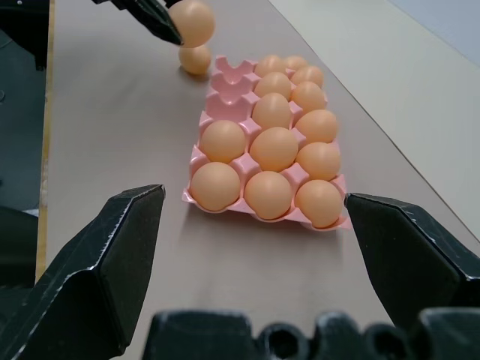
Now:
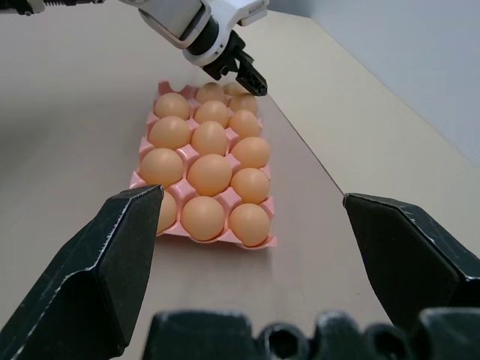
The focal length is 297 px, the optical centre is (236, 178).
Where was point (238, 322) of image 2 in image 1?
on the gripper
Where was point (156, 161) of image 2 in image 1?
[216, 135]
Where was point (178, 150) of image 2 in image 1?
[239, 124]
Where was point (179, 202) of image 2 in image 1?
[242, 178]
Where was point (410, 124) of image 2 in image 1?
out of view
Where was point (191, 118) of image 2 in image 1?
[251, 92]
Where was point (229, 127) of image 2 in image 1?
[291, 100]
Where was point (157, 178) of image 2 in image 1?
[219, 152]
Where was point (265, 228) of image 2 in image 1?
[337, 207]
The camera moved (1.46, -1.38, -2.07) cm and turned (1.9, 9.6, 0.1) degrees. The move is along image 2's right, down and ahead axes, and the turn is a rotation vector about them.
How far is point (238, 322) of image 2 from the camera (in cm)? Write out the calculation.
Match in image 1: it moves with the camera, so can't triangulate
Estimated depth ≈ 4.8 cm
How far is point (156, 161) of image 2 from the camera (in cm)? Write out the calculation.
Match in image 1: (216, 135)
Lens distortion: small
Corrected for the turn = (216, 135) rotated by (-1.9, -9.6, -0.1) degrees = (165, 144)
Disparity in y = 144 - 161 = -17 px
Pixels from centre = 144 - 178 = -34 px
Depth = (focal length * move down - pixels from centre * move ahead) / disparity = (297 * (-1.38) - (-34) * (-2.07)) / (-17) = (-409.86 - 70.38) / (-17) = -480.24 / (-17) = 28.2 cm
